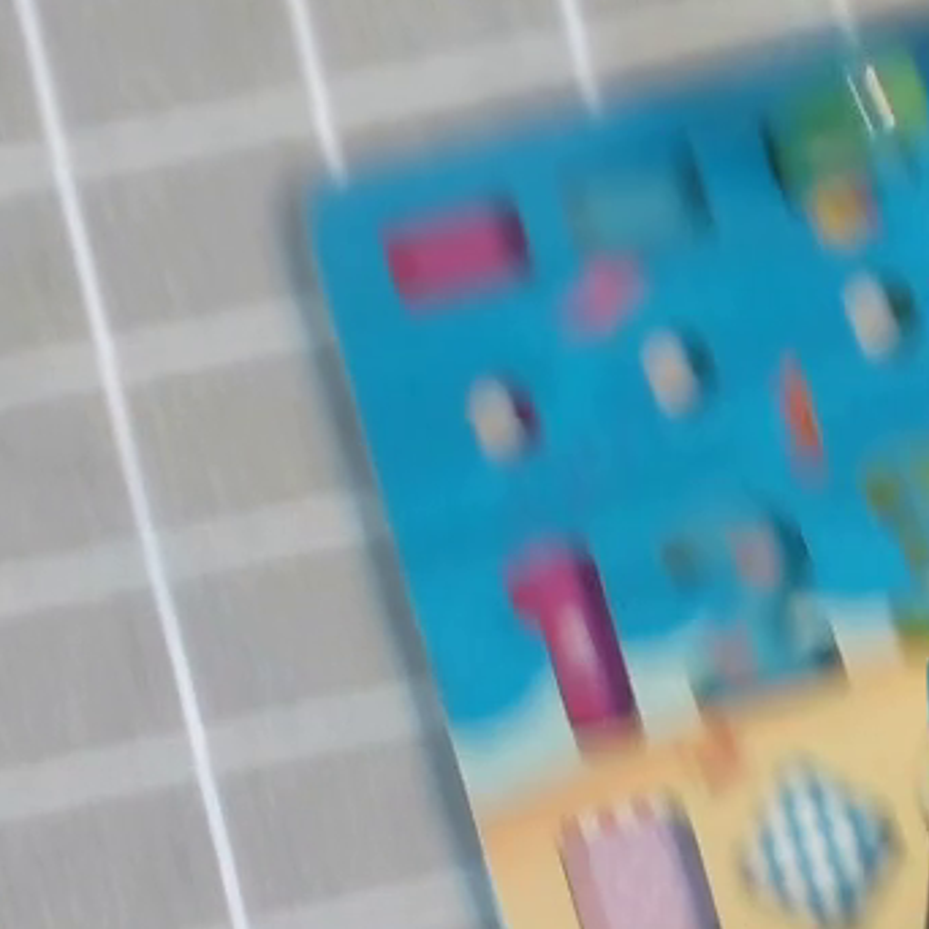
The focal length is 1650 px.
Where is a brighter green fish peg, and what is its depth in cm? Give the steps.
Pixel: (867, 112)
Edges: (779, 165), (923, 83)
Span in the image = √((923 - 779)² + (165 - 83)²) = 166 px
True span ≈ 3.0 cm
Distance from the camera = focal length · true span / span in the image = 1650 · 3.0 / 166 = 29.8 cm
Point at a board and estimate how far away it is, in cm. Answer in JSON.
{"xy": [821, 365], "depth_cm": 29.8}
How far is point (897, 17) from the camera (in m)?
0.300
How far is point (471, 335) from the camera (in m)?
0.299
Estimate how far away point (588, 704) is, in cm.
30.0
